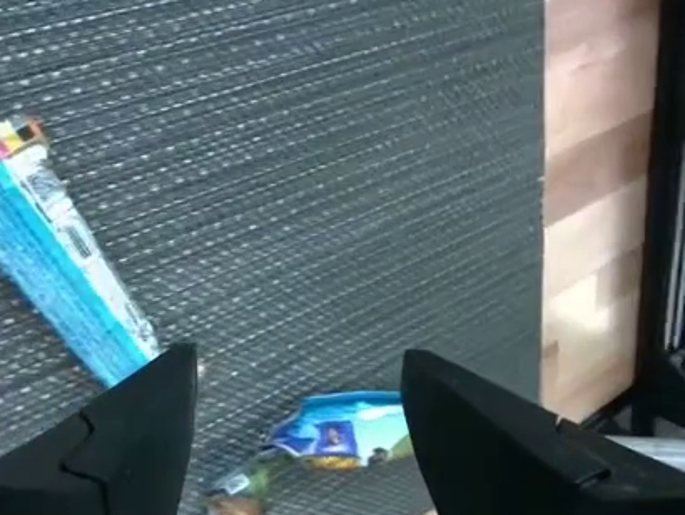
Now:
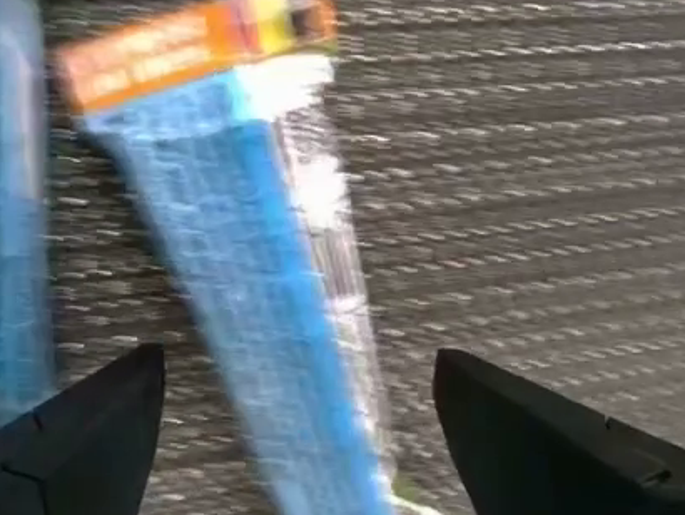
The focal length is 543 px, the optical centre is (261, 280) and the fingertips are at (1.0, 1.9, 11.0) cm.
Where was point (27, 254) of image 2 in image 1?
out of view
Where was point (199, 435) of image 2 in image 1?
[46, 356]
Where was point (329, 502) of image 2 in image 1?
[113, 360]
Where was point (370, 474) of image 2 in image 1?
[131, 340]
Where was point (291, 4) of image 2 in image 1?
[14, 126]
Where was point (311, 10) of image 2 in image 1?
[26, 126]
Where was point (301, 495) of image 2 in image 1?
[97, 360]
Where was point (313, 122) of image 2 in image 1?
[42, 179]
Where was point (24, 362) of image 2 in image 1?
out of view
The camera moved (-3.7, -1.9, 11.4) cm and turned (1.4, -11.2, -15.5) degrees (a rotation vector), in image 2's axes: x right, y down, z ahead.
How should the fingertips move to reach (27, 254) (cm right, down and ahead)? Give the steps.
Same point in image 1: out of view, so can't triangulate
Estimated depth ≈ 9.1 cm
Right of the camera = (x − centre x) × depth / focal length = (27 − 261) × 9.1 / 543 = -3.9 cm
Down from the camera = (y − centre y) × depth / focal length = (254 − 280) × 9.1 / 543 = -0.4 cm
From the fingertips = (right, down, depth) − fingertips = (-3.9, -0.4, 9.1) − (1.0, 1.9, 11.0) = (-4.9, -2.3, -1.9) cm
If I closed now, would that point be between the fingertips? no
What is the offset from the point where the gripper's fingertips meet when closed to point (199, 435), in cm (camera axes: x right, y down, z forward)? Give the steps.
Same point in image 1: (46, 356)
Lens distortion: small
Corrected for the turn = (46, 356) rotated by (-1.4, 11.2, 15.5) degrees = (147, 321)
Parallax in y = 321 − 435 = -114 px
Pixels from centre = 321 − 280 = 41 px
Depth = (focal length × move down − pixels from centre × move ahead) / parallax = (543 × (-1.9) − 41 × 11.4) / (-114) = (-1031.7 − 467.4) / (-114) = -1499.1 / (-114) = 13.1 cm
Right of the camera = (x − centre x) × depth / focal length = (199 − 261) × 13.1 / 543 = -1.5 cm
Down from the camera = (y − centre y) × depth / focal length = (435 − 280) × 13.1 / 543 = 3.7 cm
From the fingertips = (right, down, depth) − fingertips = (-1.5, 3.7, 13.1) − (1.0, 1.9, 11.0) = (-2.5, 1.8, 2.1) cm
If I closed now, would that point be between the fingertips? no
